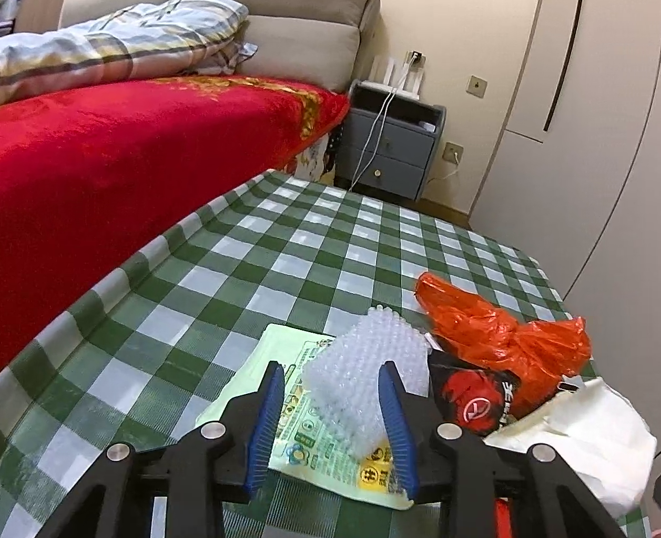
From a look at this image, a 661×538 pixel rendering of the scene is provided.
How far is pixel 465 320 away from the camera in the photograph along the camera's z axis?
8.37 inches

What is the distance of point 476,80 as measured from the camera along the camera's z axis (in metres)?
1.151

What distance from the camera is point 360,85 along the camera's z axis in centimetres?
101.9

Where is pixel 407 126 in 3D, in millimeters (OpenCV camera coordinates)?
(264, -493, 1017)

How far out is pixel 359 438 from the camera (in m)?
0.141

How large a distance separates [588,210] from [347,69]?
2.960ft

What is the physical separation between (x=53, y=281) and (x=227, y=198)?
23.6 cm

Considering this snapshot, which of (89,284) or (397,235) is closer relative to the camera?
(89,284)

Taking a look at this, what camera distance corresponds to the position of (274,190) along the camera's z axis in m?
0.439

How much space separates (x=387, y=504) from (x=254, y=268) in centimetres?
21.2

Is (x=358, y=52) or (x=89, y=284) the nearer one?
(x=89, y=284)

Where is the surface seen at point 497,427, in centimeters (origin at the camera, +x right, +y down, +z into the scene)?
(9.0, 8.4, 14.2)

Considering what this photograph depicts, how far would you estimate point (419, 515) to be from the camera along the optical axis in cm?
12.7

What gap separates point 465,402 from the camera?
150 mm

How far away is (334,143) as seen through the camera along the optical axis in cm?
99.9

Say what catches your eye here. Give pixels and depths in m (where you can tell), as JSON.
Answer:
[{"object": "grey nightstand", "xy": [388, 146], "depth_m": 1.055}, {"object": "green printed wrapper", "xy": [301, 404], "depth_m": 0.161}, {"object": "orange plastic bag", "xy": [501, 335], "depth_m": 0.188}, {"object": "green checked table", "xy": [280, 272], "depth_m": 0.281}, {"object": "red blanket", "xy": [43, 182]}]

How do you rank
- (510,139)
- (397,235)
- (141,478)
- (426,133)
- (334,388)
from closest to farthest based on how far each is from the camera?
(141,478)
(334,388)
(397,235)
(426,133)
(510,139)

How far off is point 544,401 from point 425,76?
1405 mm
